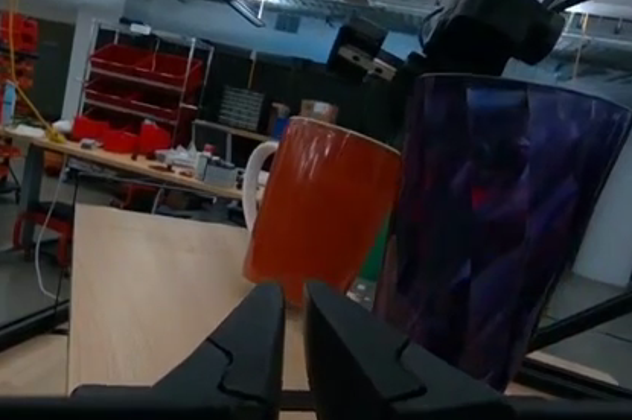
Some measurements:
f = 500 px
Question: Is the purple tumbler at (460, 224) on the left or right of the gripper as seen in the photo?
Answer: right

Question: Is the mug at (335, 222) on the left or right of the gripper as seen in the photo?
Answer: right

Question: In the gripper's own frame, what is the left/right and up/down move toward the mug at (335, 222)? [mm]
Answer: right: 45 millimeters / down: 64 millimeters

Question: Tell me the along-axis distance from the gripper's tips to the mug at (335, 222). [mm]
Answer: 230 millimeters

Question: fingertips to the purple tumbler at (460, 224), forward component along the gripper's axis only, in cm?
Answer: 8.1 centimeters

